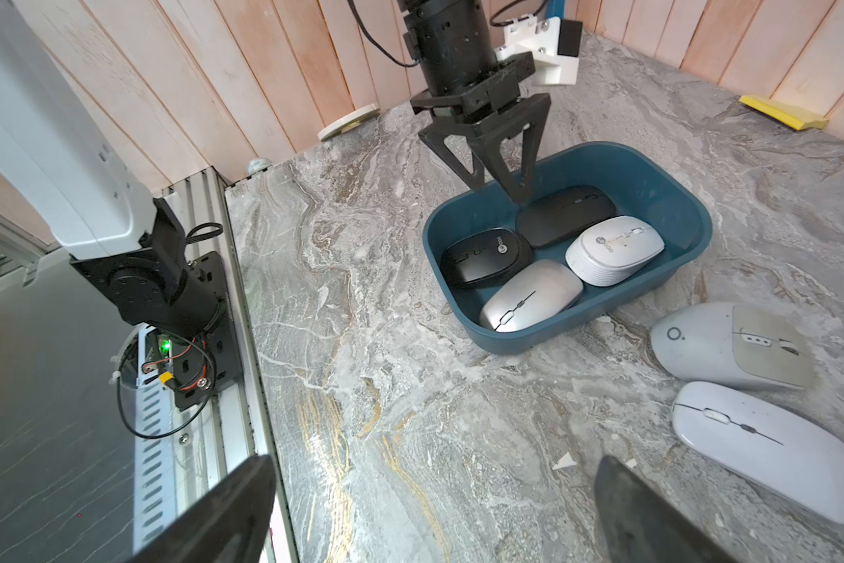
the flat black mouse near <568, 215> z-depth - 0.39 meters
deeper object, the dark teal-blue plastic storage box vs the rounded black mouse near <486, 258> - the rounded black mouse
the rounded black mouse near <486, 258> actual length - 0.10 meters
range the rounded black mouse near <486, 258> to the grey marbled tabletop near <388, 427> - 0.18 meters
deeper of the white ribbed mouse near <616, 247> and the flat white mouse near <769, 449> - the white ribbed mouse
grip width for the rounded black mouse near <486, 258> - 0.06 meters
